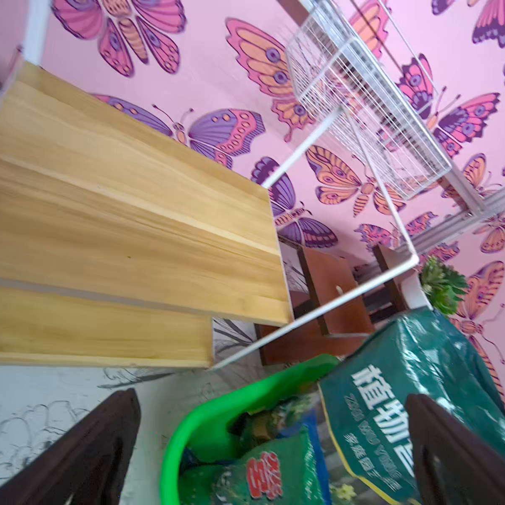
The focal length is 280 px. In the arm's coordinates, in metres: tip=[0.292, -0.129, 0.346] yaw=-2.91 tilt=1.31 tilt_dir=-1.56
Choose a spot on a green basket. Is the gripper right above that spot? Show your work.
Green basket: pixel (222, 447)
Going straight down, the gripper lands at: (128, 463)
Error right in the picture ≈ 0.186 m
Error up in the picture ≈ 0.057 m
Picture right, in the arm's axes = (cos(yaw), sin(yaw)) = (cos(-2.91), sin(-2.91)) = (-0.973, -0.230)
Picture up, in the arm's axes = (-sin(yaw), cos(yaw)) = (0.230, -0.973)
Move = error right · picture right + error up · picture up = 0.186 · (-0.973, -0.230) + 0.057 · (0.230, -0.973) = (-0.168, -0.098) m
Target = tip + move = (0.292, -0.129) + (-0.168, -0.098) = (0.124, -0.227) m
Distance to move = √((-0.168)² + (-0.098)²) = 0.194 m
Lined up (within 0.02 m)? 0.194 ≥ 0.02, so no
